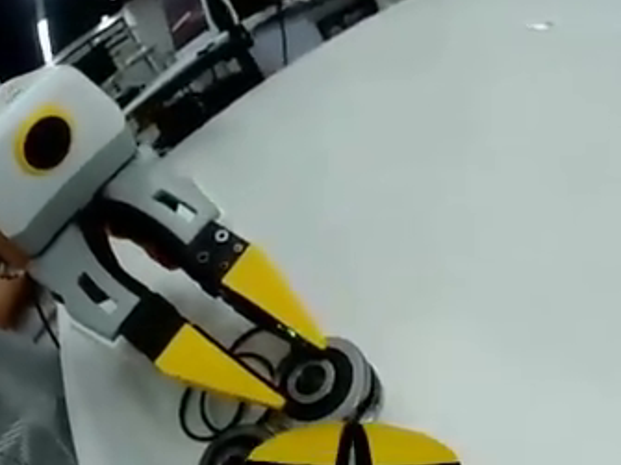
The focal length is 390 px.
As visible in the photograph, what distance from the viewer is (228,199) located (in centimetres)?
34.7

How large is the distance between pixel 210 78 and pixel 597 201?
9.006 ft

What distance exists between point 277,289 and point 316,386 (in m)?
0.041

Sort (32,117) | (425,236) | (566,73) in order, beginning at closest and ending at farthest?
(32,117) → (425,236) → (566,73)

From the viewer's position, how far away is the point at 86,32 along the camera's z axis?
3958mm

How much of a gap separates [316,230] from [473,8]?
524 mm

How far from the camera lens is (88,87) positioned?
0.406 feet

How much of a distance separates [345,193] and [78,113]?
180mm

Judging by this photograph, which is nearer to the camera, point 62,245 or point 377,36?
point 62,245

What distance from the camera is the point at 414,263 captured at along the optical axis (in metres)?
0.188

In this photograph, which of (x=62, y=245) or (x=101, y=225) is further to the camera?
(x=101, y=225)

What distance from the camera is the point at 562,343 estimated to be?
0.390ft

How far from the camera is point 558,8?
386 mm

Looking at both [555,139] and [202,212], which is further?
[555,139]

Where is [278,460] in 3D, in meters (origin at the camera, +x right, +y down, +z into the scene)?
(-0.008, 0.052, 0.080)

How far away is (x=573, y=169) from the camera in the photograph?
17.9 centimetres

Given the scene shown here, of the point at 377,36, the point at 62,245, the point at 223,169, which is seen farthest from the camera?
the point at 377,36

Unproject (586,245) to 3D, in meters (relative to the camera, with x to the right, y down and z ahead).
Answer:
(0.121, 0.006, 0.143)

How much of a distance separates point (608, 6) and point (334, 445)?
0.567 m

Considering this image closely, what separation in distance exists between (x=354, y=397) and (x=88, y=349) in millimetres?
252

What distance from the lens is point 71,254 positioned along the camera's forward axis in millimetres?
143

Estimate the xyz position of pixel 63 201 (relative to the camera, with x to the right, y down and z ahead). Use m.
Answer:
(-0.097, -0.012, 0.132)

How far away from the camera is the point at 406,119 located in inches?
12.08
